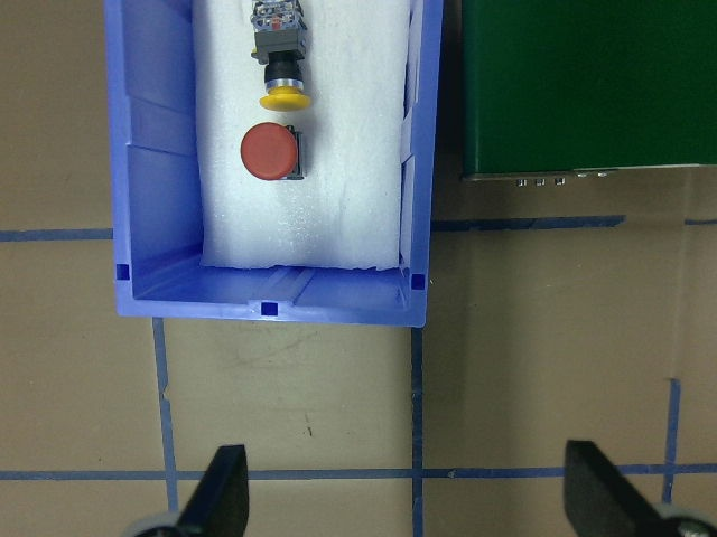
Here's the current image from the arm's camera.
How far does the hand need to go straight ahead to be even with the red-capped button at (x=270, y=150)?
~20.1 centimetres
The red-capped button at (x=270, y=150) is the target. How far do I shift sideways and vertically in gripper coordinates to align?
left: 7.5 centimetres, up: 11.6 centimetres
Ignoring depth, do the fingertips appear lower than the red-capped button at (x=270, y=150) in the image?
yes
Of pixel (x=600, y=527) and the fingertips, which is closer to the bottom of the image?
pixel (x=600, y=527)
